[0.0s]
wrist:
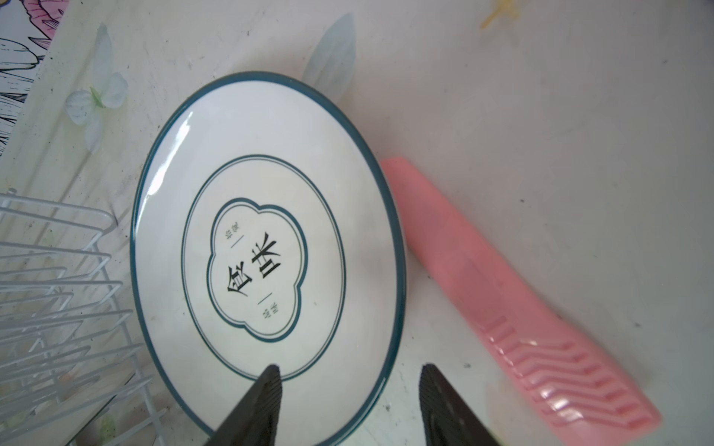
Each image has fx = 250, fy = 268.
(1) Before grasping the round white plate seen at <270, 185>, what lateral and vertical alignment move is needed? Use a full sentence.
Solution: The end effector points straight at the round white plate seen at <270, 185> after shifting 4.5 cm to the left and 4.6 cm up.
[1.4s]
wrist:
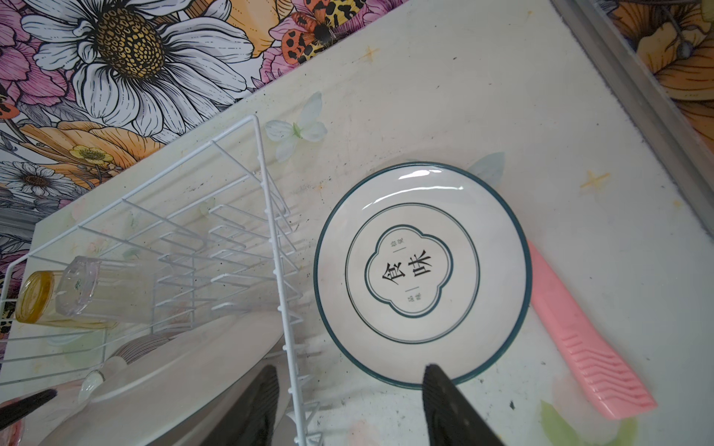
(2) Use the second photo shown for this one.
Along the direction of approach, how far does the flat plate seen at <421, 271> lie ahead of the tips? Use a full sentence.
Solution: Moving straight along its axis, the tool tip reaches the level of the flat plate seen at <421, 271> after 14.3 cm.
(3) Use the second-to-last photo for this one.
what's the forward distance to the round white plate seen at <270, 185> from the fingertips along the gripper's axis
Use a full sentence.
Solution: The round white plate seen at <270, 185> lies ahead of the gripper tips, along the gripper axis, by 8.5 cm.
